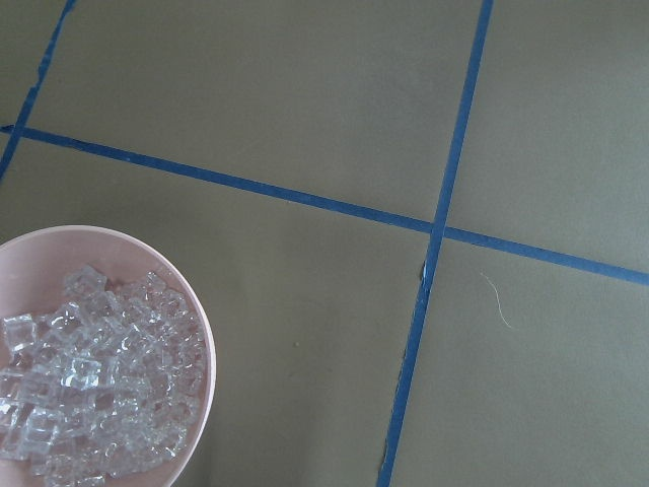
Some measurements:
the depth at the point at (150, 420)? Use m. 0.351 m.
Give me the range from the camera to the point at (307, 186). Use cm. 42.5 cm.
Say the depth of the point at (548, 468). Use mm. 376 mm.
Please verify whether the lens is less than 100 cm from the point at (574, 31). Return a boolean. True
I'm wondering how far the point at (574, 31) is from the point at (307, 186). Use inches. 11.7 in.
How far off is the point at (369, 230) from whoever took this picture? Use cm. 41.6 cm.
